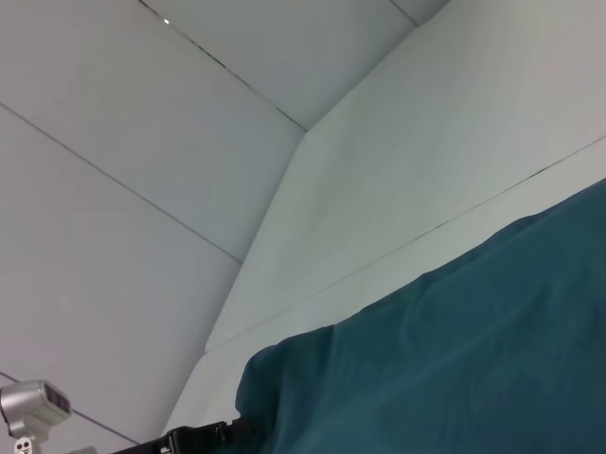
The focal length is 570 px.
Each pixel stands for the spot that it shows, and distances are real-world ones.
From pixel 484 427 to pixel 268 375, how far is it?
256 mm

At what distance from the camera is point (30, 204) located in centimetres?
98.0

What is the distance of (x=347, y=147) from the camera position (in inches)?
39.45

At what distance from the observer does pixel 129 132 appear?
1117 mm

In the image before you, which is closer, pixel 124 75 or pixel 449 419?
pixel 449 419

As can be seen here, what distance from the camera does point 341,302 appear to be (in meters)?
0.647

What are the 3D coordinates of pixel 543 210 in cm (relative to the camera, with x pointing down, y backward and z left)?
(-1.5, -44.2, -18.0)

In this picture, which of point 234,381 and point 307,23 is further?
point 307,23

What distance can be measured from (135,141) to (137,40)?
230 millimetres

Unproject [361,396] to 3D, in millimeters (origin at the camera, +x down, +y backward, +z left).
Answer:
(142, -489, -45)

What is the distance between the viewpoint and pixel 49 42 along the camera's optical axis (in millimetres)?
1087

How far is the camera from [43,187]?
1.000m

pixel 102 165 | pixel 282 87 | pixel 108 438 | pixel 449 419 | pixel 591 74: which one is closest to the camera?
pixel 449 419

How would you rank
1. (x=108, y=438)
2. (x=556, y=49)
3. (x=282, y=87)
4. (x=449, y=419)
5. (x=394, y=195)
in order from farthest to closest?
(x=282, y=87) > (x=108, y=438) > (x=394, y=195) > (x=556, y=49) > (x=449, y=419)

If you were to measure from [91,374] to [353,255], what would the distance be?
51.4 cm

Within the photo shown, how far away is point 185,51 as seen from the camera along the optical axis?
4.068ft

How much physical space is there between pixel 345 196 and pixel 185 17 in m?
0.602

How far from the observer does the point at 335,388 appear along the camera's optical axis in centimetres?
53.3

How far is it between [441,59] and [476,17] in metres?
0.073

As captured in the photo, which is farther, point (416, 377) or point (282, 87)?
point (282, 87)

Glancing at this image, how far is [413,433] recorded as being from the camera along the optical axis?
0.408m

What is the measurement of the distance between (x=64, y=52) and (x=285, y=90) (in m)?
0.446

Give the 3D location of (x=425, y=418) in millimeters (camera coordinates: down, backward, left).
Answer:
(133, -407, -82)
